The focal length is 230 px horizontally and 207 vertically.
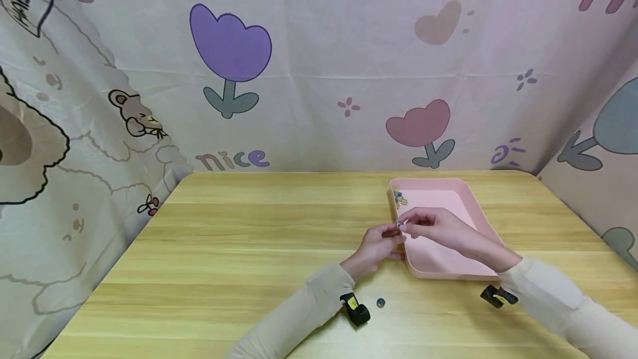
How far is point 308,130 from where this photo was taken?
22.50 inches

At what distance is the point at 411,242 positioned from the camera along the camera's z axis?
1.617ft

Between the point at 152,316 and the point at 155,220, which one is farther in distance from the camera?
the point at 155,220

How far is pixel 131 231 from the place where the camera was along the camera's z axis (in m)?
0.52

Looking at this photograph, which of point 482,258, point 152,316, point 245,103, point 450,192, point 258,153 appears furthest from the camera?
point 258,153

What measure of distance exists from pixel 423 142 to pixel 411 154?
1.83 inches

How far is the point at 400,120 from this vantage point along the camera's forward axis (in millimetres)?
547

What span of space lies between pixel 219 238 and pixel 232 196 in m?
0.14

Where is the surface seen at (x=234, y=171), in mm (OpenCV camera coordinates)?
(-270, -22, 684)

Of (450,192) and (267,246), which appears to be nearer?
(267,246)

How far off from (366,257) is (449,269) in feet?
0.58

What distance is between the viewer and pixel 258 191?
62.3cm

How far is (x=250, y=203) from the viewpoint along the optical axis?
0.58 m

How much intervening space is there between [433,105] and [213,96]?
0.49 m

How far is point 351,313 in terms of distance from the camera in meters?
0.35

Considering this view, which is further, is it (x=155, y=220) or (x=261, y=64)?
(x=155, y=220)

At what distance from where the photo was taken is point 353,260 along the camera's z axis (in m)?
0.38

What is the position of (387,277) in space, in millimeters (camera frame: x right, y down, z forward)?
(117, 205, 431)

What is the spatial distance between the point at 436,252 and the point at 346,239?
18.3 centimetres

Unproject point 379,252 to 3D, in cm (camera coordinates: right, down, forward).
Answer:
(9.3, 14.1, 39.5)

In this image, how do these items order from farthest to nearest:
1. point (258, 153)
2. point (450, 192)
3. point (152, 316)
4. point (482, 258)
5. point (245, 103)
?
1. point (258, 153)
2. point (450, 192)
3. point (245, 103)
4. point (152, 316)
5. point (482, 258)

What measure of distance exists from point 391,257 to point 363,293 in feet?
0.31

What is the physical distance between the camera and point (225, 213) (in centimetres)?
55.3
